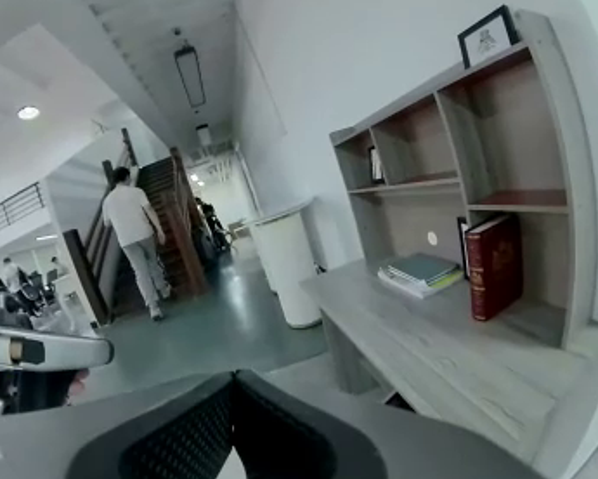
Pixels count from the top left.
Judging by eye, point x=245, y=335 is 1.72 meters from the camera.
When point x=325, y=162 and point x=461, y=327 are compared by camera distance, the farther is point x=325, y=162.
Between point x=89, y=287 and point x=195, y=13, the one that comes first in depth is point x=195, y=13.
The image puts point x=137, y=332 at a depth of 2.20 meters.
